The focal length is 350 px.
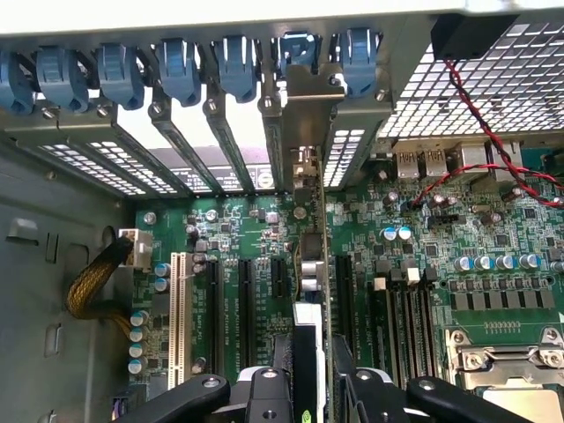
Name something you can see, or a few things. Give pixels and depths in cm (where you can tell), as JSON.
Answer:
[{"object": "green motherboard", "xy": [493, 229], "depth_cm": 22.3}, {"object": "blue clips", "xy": [181, 62], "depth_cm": 11.1}, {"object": "gpu", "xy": [309, 251]}]

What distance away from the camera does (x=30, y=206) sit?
0.15 m

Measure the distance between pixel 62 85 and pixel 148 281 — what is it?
5.45 inches

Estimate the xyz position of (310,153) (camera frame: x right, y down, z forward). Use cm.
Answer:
(1.4, -2.9, 16.0)

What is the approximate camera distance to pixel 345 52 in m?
0.11

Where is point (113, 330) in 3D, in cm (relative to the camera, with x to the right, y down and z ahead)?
(-10.2, 7.0, 20.9)

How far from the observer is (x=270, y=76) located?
125 millimetres

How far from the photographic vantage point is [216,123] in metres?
0.13

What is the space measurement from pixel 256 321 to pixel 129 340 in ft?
0.26

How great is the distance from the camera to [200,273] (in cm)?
21.9

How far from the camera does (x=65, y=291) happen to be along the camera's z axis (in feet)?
0.56

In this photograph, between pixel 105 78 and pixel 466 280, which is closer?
pixel 105 78

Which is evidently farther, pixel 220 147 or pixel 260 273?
pixel 260 273

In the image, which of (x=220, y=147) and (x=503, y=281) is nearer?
(x=220, y=147)

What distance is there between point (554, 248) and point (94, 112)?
266mm

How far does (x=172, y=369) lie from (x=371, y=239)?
145mm

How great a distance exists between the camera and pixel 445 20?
9.8cm

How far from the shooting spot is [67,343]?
17.1 cm
